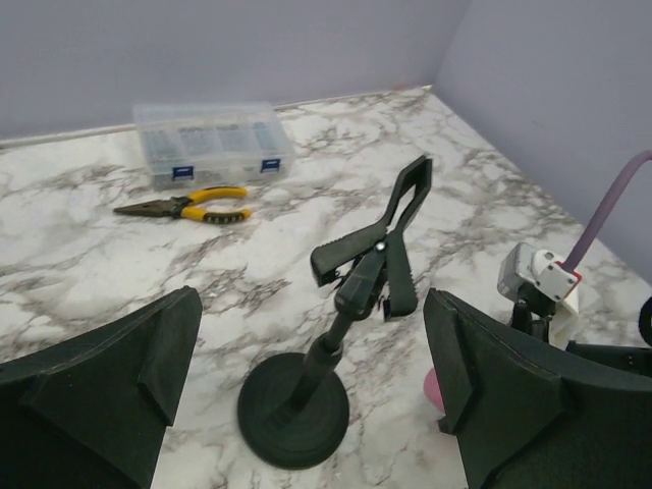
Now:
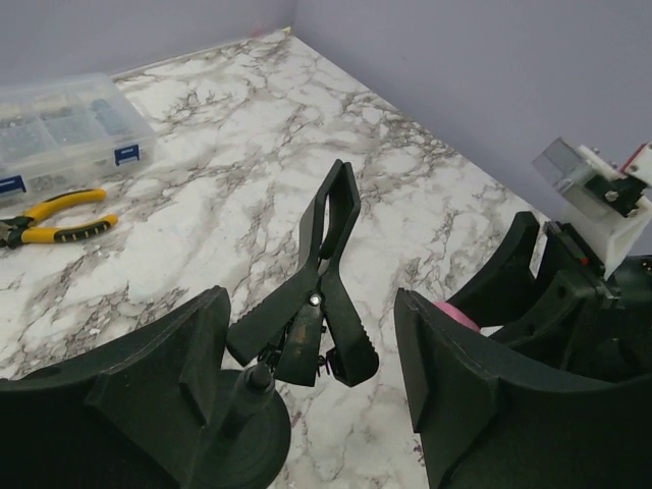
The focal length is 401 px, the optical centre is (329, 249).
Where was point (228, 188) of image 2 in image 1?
[344, 210]
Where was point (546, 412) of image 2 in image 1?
on the gripper
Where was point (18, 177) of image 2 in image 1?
[191, 167]
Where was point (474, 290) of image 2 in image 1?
moved
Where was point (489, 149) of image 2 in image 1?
[615, 224]
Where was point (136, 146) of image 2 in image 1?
[278, 160]
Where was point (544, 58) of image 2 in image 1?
out of view
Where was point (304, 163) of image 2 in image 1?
hidden
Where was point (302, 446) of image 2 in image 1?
[354, 444]
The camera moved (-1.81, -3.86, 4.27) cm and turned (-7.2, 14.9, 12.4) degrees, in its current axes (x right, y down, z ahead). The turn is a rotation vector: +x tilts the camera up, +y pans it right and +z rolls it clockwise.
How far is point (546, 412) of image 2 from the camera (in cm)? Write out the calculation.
In image 1: it moves with the camera, so can't triangulate
Depth ≈ 4.8 cm
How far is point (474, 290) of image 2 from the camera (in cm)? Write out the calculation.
In image 1: it moved, so can't triangulate
Depth ≈ 30.7 cm
